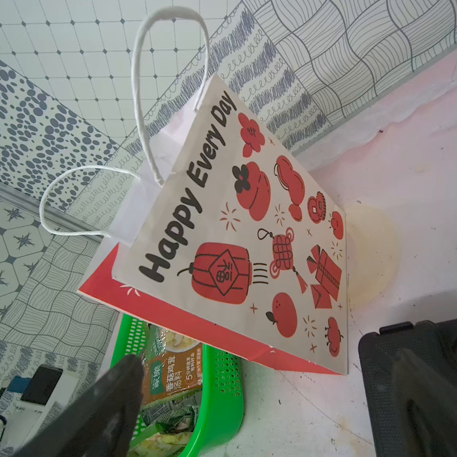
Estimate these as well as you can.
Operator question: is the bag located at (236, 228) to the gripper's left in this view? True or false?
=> true
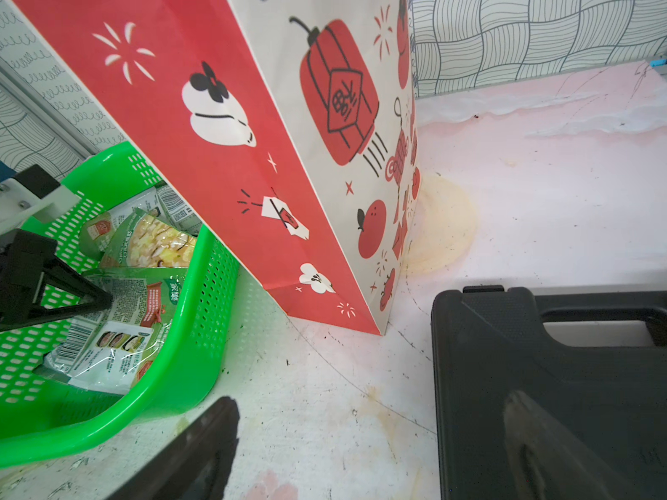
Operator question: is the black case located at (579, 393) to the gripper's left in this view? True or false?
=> false
